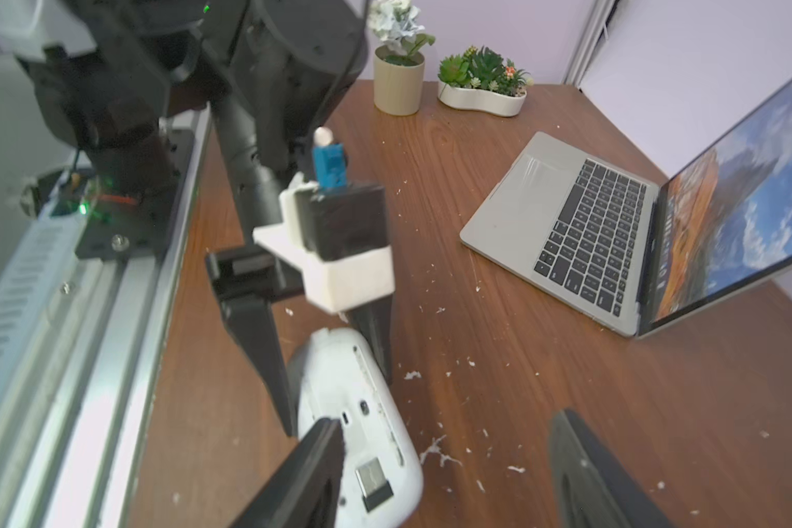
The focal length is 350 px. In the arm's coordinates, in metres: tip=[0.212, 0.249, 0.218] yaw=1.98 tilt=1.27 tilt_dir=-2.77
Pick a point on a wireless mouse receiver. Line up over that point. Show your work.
Wireless mouse receiver: at (377, 486)
Where the gripper would land: (407, 517)
Error right in the picture ≈ -0.016 m
Error up in the picture ≈ 0.010 m
Picture right, in the arm's axes = (cos(yaw), sin(yaw)) = (cos(1.98), sin(1.98)) = (-0.398, 0.917)
Picture up, in the arm's axes = (-sin(yaw), cos(yaw)) = (-0.917, -0.398)
Move = error right × picture right + error up × picture up = -0.016 × (-0.398, 0.917) + 0.010 × (-0.917, -0.398) = (-0.003, -0.019) m
Goal = tip + move = (0.212, 0.249) + (-0.003, -0.019) = (0.209, 0.230) m
Distance to move = √((-0.003)² + (-0.019)²) = 0.019 m
Lined up before the move (within 0.02 m)? 0.019 < 0.02, so yes
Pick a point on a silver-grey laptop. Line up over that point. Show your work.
Silver-grey laptop: at (568, 223)
Where the gripper would land: (407, 517)
Error right in the picture ≈ 0.198 m
Error up in the picture ≈ 0.308 m
Picture right, in the arm's axes = (cos(yaw), sin(yaw)) = (cos(1.98), sin(1.98)) = (-0.398, 0.917)
Picture up, in the arm's axes = (-sin(yaw), cos(yaw)) = (-0.917, -0.398)
Move = error right × picture right + error up × picture up = 0.198 × (-0.398, 0.917) + 0.308 × (-0.917, -0.398) = (-0.361, 0.059) m
Goal = tip + move = (0.212, 0.249) + (-0.361, 0.059) = (-0.149, 0.308) m
Distance to move = √((-0.361)² + 0.059²) = 0.366 m
Lined up before the move (within 0.02 m)? 0.366 ≥ 0.02, so no
